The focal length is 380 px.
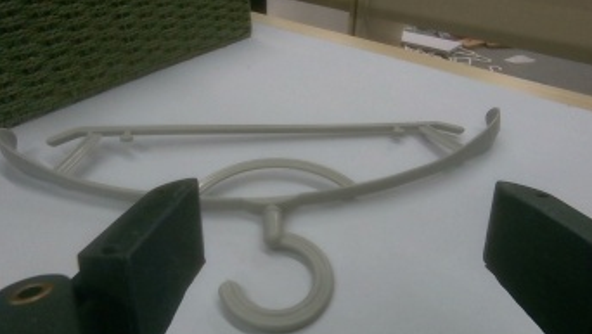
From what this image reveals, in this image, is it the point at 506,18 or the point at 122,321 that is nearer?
the point at 122,321

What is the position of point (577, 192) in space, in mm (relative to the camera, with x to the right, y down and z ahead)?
(211, 19, 272)

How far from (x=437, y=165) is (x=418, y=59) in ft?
0.910

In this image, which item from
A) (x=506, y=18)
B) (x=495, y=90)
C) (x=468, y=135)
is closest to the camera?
(x=468, y=135)

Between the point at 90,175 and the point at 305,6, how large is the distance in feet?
4.892

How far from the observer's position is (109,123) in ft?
1.141

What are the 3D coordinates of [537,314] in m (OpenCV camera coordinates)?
(0.054, 0.033, 0.081)

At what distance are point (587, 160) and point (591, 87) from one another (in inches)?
76.09

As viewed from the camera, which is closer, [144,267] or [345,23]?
[144,267]

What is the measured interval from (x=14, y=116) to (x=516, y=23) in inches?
57.24

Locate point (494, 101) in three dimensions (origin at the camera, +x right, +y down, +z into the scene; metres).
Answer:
(0.208, -0.069, 0.387)

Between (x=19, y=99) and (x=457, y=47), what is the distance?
2075mm

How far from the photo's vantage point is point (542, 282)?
7.9 cm

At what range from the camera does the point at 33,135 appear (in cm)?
33.1

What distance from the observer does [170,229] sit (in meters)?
0.082

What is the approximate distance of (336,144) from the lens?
32.2cm

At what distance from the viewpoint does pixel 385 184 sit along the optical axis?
27.0 cm

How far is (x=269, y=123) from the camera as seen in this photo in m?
0.350

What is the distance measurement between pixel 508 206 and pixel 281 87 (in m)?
0.338

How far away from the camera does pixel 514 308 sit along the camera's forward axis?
197mm

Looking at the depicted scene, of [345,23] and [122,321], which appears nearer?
[122,321]

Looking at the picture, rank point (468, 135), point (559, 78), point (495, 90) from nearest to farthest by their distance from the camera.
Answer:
point (468, 135)
point (495, 90)
point (559, 78)

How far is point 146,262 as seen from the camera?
7.1cm
